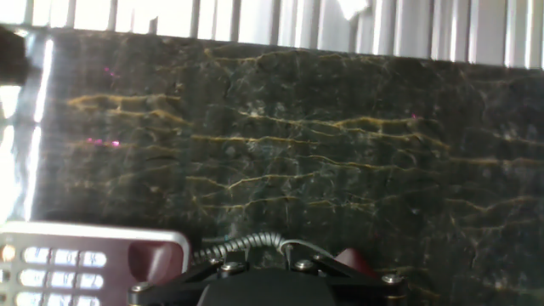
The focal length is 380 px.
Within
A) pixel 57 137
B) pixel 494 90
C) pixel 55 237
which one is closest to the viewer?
pixel 55 237

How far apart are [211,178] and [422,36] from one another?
0.254 m

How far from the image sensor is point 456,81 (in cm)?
38.6

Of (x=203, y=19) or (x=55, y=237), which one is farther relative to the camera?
(x=203, y=19)

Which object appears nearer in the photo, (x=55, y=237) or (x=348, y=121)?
(x=55, y=237)

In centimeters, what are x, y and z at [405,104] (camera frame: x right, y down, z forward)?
(13.0, -4.4, 38.2)

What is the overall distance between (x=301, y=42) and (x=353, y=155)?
4.84 inches

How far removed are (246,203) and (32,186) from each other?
0.655 ft

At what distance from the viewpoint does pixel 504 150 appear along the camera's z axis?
0.385 m

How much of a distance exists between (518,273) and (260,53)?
33.6cm

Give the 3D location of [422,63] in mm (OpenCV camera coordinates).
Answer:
(148, -86, 385)

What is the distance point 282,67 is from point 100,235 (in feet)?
0.732

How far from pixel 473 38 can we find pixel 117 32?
0.352m

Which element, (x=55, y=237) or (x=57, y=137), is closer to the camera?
(x=55, y=237)

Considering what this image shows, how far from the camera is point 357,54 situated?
0.383 metres

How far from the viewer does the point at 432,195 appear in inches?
14.94

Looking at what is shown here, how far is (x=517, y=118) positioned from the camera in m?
0.387

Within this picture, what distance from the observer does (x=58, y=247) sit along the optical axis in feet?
1.045

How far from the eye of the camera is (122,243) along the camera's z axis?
32.2 cm

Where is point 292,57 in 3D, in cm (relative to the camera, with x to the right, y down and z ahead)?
(1.8, -9.1, 37.9)

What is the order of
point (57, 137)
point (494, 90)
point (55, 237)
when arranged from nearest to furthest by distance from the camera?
point (55, 237), point (57, 137), point (494, 90)

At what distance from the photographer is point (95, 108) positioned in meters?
0.367

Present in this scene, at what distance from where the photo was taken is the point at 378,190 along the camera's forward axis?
0.377m
